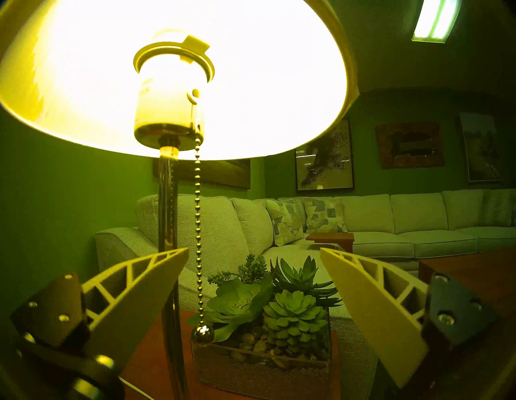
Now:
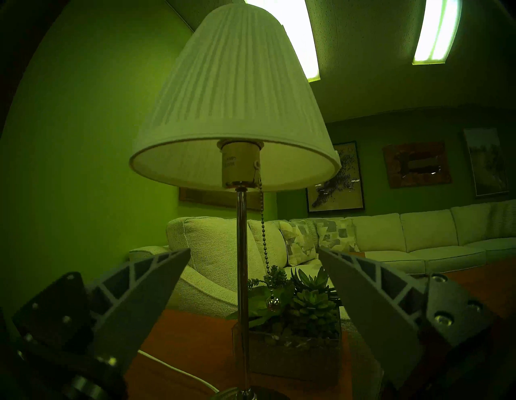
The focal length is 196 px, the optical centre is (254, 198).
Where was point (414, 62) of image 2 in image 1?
[414, 38]
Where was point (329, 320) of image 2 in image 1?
[315, 335]
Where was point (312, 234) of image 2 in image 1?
[300, 213]
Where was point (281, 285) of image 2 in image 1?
[257, 280]
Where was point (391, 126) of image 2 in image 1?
[386, 105]
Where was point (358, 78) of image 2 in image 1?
[354, 51]
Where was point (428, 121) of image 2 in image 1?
[423, 101]
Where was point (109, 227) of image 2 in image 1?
[71, 207]
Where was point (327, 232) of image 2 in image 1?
[316, 212]
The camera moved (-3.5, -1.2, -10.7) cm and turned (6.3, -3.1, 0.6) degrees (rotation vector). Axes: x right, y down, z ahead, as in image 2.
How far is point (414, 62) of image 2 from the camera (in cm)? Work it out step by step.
Match in image 1: (414, 38)
Lens distortion: too large to triangulate
Estimated depth: about 159.3 cm
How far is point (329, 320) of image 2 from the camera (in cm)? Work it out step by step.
Match in image 1: (315, 335)
Lens distortion: too large to triangulate
Estimated depth: about 31.5 cm
